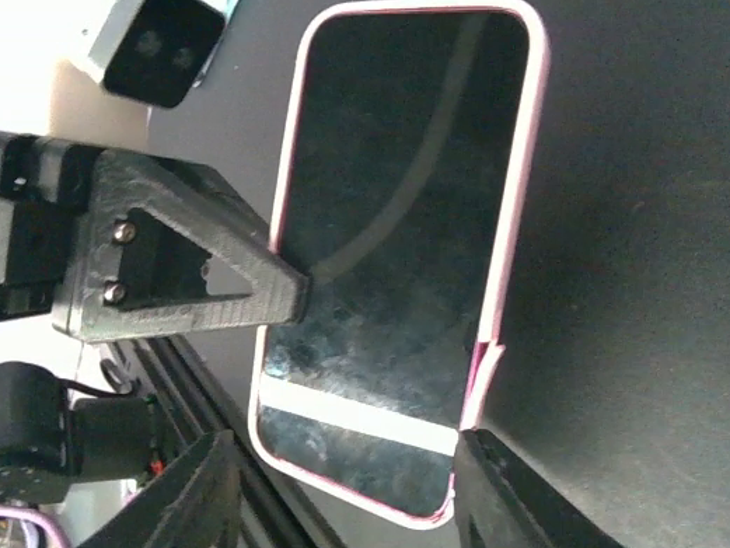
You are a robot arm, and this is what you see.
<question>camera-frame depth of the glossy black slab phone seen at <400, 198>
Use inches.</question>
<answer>6.2</answer>
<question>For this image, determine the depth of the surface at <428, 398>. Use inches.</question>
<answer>6.0</answer>
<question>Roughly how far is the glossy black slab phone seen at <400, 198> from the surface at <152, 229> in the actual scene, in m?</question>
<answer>0.089</answer>
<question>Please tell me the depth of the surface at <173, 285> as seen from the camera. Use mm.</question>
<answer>208</answer>
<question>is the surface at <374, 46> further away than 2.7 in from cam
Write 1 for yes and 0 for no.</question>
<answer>1</answer>
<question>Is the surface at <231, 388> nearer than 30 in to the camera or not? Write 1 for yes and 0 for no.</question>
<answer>1</answer>
